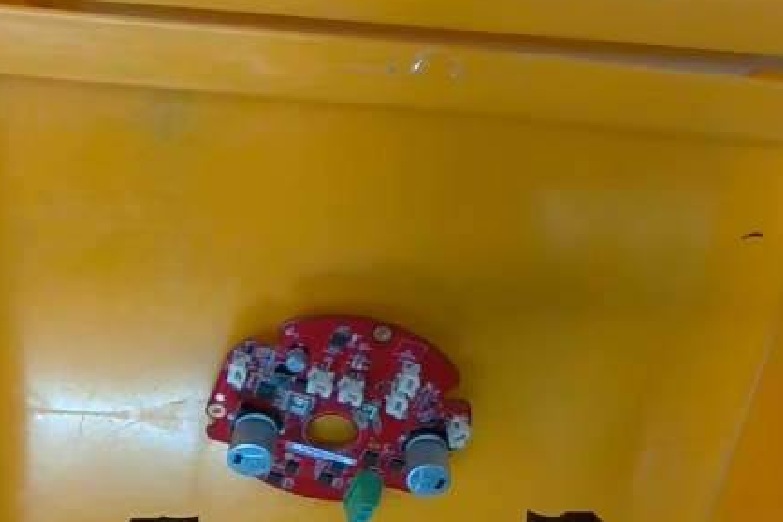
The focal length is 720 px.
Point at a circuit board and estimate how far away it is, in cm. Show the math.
Pixel: (332, 397)
Endpoints: (207, 407), (470, 407)
Size in the image = 470 - 207 = 263 px
Actual size: about 9.3 cm
Depth = focal length * actual size / size in the image = 720 * 9.3 / 263 = 25.5 cm
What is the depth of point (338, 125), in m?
0.224
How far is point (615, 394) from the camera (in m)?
0.266
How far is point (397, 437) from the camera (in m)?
0.253
